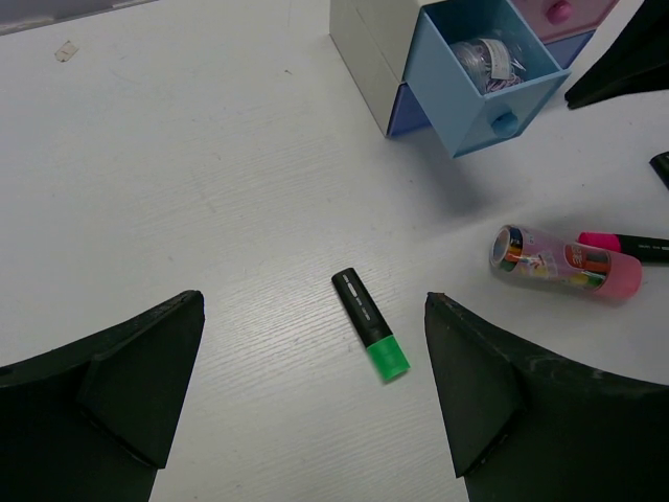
Input: Camera view: the light blue drawer at [473, 120] left or right of the gripper?
1: right
2: left
Output: 1
Input: how far is the light blue drawer at [473, 120] in front of gripper along the direction its pointing
1: 11.2 cm
2: 18.9 cm
3: 31.9 cm
Output: 2
Input: Along the viewing direction, how far away is the pink drawer at [556, 20]?
1: 79.4 cm
2: 54.2 cm
3: 25.2 cm
4: 37.0 cm
Output: 4
Input: Say whether the arm needs to shift left or right to align with the green-capped marker.
1: left
2: right
Output: 2
Input: how much left or right till im lined up with the pink drawer at [556, 20]
1: 21.3 cm left
2: 21.3 cm right
Output: 2
Input: how far do the fingers have to go forward to get to the green-capped marker
1: 27.1 cm
2: 50.0 cm
3: 14.7 cm
4: 8.0 cm
Output: 4
